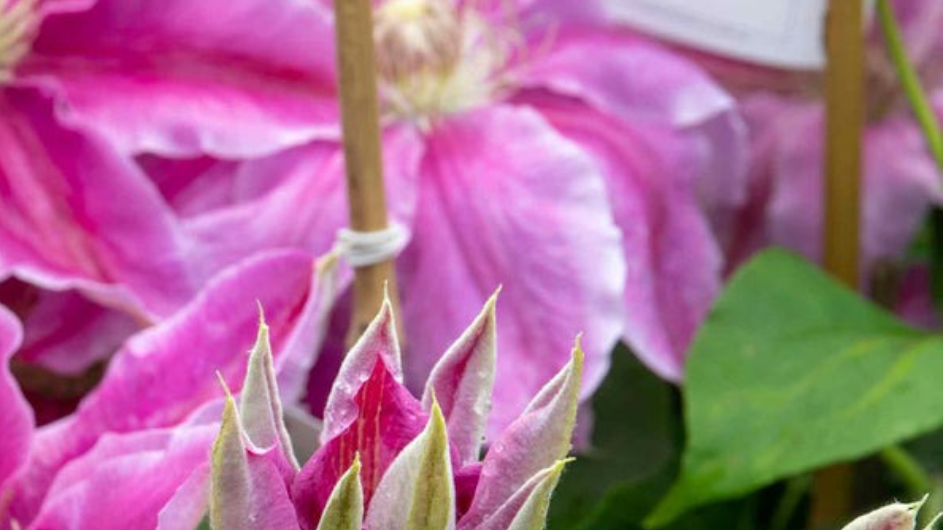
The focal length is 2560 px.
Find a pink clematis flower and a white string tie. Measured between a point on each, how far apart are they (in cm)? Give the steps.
Pink clematis flower: at (496, 164), depth ≈ 44.2 cm
White string tie: at (372, 245), depth ≈ 39.9 cm
Gap in the image plane ≈ 2.9 cm
Depth gap = 44.2 − 39.9 = 4.3 cm
Distance = √(gap in the image plane² + depth gap²) = √(2.9² + 4.3²) = 5.2 cm
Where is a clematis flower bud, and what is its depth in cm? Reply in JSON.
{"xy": [383, 519], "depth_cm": 31.3}
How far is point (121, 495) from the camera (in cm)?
36.2
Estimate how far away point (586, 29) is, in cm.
48.3
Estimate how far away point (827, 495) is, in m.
0.472
